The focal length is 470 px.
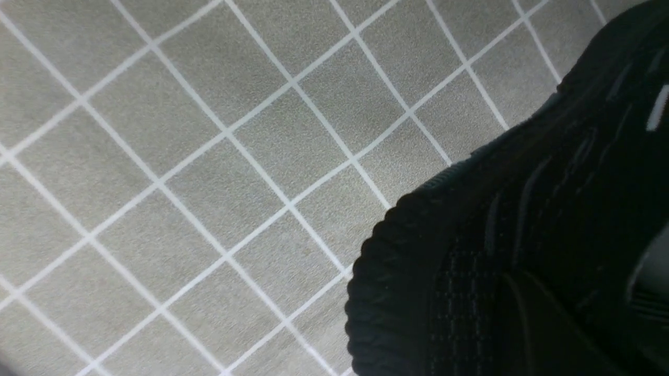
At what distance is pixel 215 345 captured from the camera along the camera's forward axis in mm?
241

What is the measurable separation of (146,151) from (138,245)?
0.045 m

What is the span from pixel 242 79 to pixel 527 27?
146mm

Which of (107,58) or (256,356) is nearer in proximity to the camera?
(107,58)

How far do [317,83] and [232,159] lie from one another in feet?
0.178

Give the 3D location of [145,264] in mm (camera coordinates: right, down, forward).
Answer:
(-90, 34, 225)

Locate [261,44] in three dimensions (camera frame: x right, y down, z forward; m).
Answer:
(-0.034, -0.068, 0.218)

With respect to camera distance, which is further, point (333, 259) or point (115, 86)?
point (333, 259)

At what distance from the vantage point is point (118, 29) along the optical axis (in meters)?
0.204

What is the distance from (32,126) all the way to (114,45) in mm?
49

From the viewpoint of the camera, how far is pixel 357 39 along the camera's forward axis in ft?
0.742

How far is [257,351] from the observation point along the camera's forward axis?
0.809ft

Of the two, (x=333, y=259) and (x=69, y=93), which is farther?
(x=333, y=259)

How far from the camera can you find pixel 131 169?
0.216 metres

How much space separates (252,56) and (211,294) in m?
0.117

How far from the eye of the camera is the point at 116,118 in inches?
8.30

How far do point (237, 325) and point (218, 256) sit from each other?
0.126 feet

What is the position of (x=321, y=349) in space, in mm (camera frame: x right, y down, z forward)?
(-7, 84, 254)

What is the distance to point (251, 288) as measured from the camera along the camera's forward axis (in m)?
0.239

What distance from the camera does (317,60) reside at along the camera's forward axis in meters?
0.225

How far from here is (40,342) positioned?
222mm
